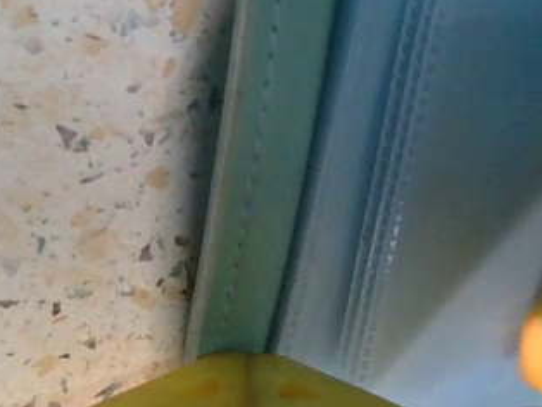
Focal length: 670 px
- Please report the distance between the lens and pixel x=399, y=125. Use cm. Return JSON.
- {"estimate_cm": 8.3}
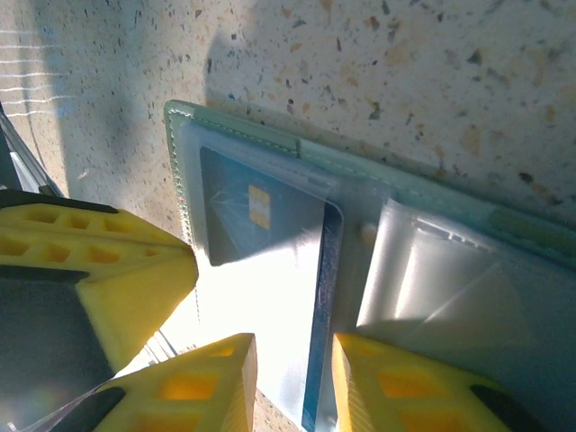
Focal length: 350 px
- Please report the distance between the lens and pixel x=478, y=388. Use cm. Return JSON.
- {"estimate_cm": 6.1}
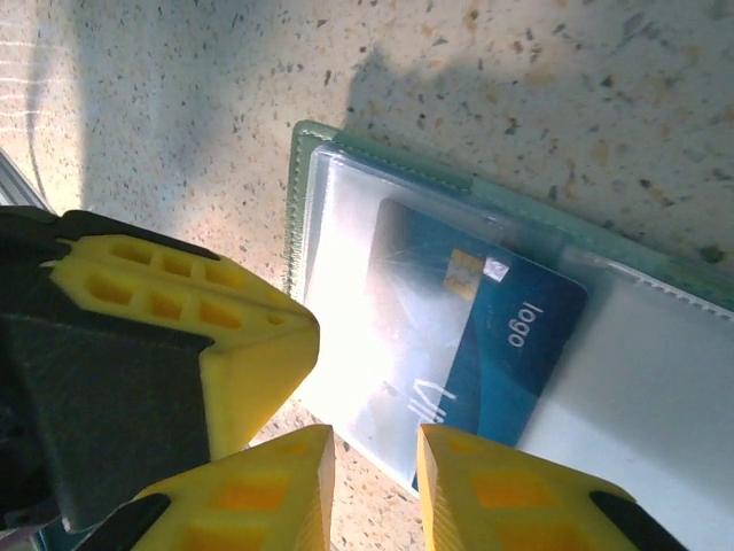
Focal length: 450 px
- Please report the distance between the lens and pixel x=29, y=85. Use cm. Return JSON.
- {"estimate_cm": 31.2}
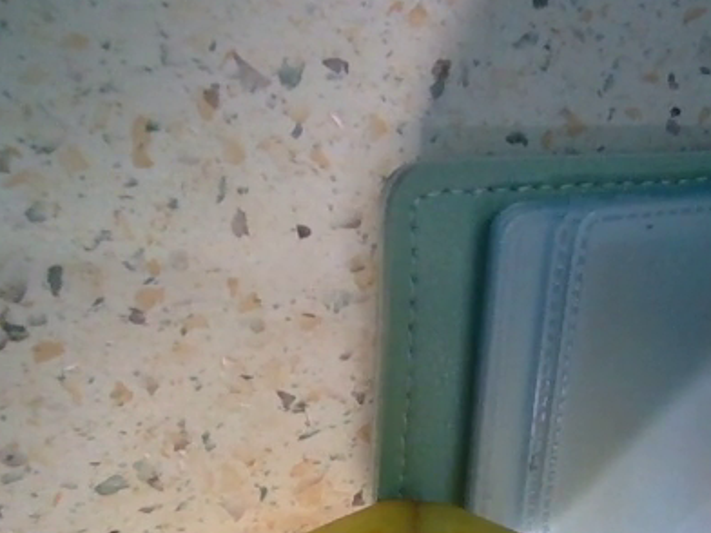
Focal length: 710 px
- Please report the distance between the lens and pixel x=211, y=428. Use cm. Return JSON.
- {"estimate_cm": 8.3}
